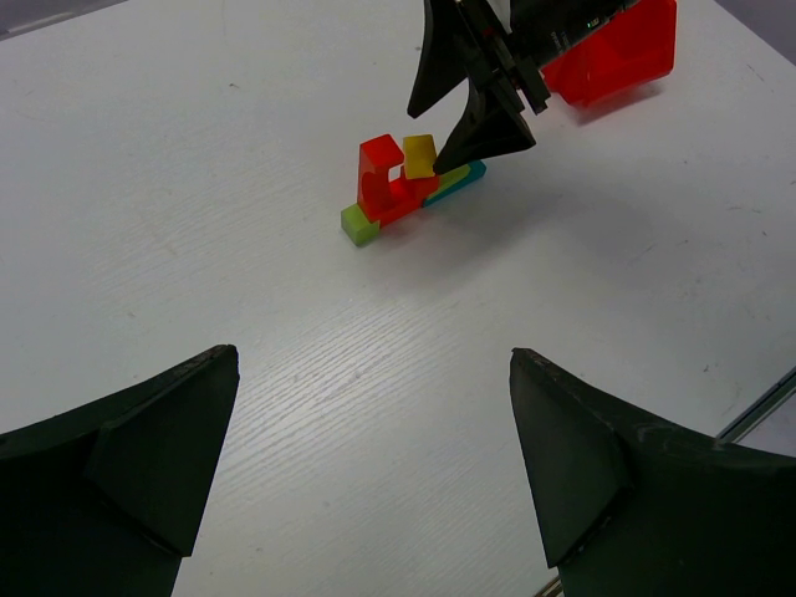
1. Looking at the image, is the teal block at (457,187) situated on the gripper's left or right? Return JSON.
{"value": "right"}
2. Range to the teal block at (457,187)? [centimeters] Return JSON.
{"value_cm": 46.5}
